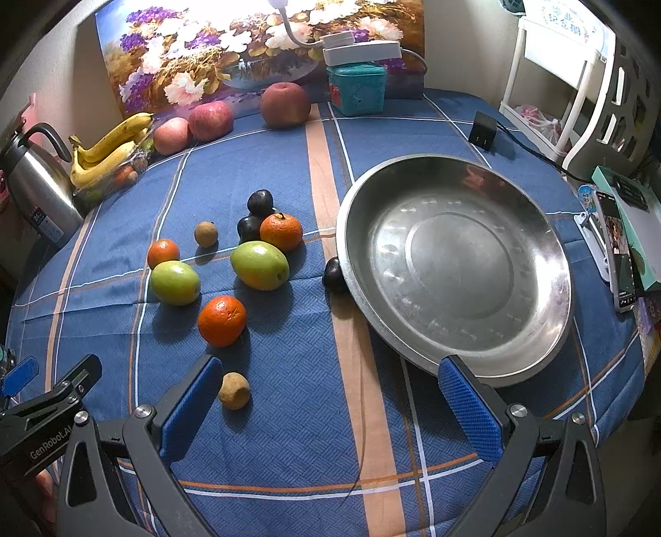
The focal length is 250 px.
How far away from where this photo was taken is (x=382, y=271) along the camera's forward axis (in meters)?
0.212

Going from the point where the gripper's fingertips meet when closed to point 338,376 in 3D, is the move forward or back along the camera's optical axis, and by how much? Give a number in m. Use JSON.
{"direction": "forward", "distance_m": 0.046}

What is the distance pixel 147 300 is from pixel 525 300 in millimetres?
377

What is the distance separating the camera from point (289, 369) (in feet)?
0.589

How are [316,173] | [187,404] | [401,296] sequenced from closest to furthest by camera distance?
[187,404], [401,296], [316,173]

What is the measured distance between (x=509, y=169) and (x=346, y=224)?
0.288 meters

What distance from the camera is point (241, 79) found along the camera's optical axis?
314 mm

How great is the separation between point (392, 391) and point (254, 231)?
17.9cm

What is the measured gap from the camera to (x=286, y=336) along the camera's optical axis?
0.192m

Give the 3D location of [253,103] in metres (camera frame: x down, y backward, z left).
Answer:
(-0.327, -0.359, 0.138)

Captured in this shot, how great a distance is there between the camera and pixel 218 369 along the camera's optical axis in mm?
103

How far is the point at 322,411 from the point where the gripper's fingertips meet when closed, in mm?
64

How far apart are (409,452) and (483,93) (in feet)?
2.380

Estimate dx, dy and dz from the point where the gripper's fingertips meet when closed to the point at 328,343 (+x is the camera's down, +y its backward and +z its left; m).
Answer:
(0.009, -0.058, 0.002)

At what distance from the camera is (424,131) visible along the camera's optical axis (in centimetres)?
31.2

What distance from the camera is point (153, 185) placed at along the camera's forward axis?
1.001 ft

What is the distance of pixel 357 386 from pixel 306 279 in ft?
0.317

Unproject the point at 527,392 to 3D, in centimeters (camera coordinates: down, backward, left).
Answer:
(9.1, -14.9, -16.6)

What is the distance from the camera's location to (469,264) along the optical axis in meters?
0.210

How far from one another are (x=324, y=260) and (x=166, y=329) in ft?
0.532

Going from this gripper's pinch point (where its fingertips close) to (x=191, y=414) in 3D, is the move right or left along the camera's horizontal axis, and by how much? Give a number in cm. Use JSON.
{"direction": "left", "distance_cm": 5.2}

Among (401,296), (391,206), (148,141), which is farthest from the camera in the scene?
(148,141)

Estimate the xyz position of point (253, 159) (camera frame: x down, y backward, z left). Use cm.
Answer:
(-16.5, -29.7, 10.1)

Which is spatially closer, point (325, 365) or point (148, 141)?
point (325, 365)

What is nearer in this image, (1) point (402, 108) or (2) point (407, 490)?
(2) point (407, 490)

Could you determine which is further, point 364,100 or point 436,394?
point 364,100

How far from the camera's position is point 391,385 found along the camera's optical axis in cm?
16.9
